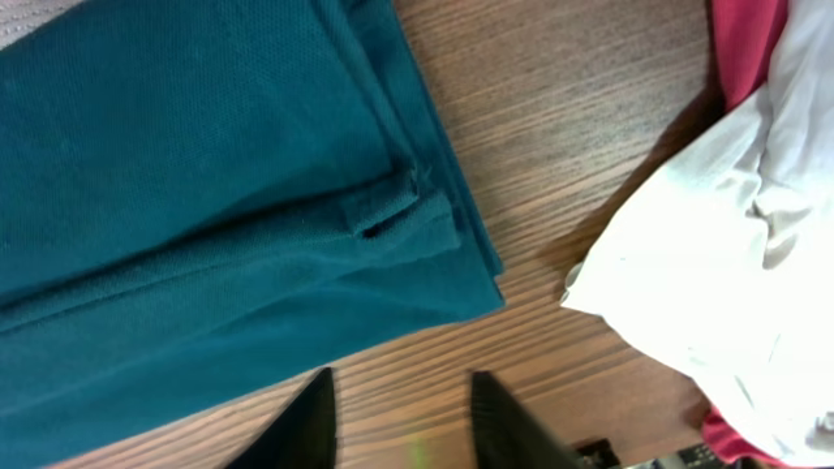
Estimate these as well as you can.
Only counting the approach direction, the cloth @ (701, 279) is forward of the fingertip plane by 11.0 centimeters.
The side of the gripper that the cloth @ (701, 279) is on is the right.
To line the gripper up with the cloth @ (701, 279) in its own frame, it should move 14.3 centimeters right and 3.6 centimeters down.
